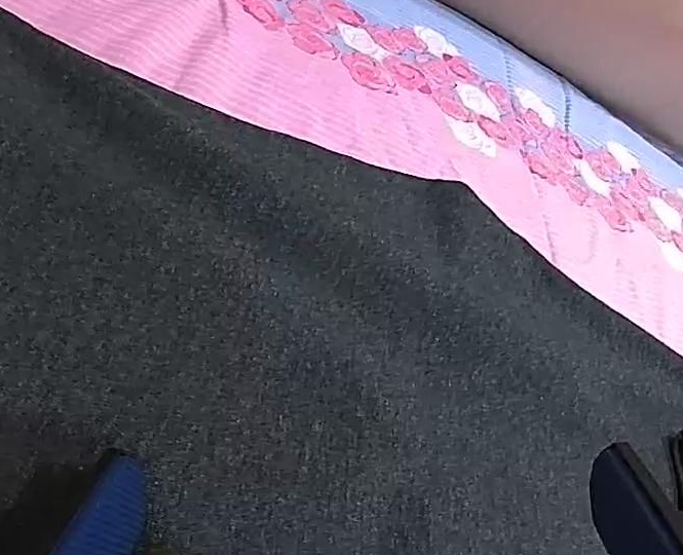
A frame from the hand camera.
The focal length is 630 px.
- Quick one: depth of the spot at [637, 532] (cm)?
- 9.0 cm
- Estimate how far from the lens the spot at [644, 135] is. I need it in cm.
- 57.7 cm
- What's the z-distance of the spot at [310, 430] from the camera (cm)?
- 15.5 cm
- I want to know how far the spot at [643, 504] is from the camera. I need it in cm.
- 9.0 cm
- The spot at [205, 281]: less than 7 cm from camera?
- no
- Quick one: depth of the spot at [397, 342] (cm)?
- 19.2 cm
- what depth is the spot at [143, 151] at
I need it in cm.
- 18.0 cm
